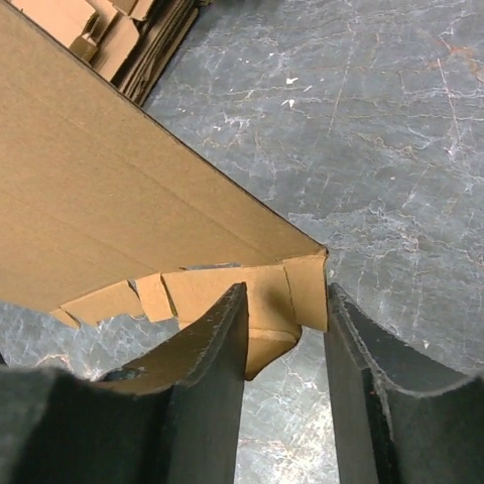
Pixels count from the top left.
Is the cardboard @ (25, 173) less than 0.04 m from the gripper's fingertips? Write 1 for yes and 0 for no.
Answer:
0
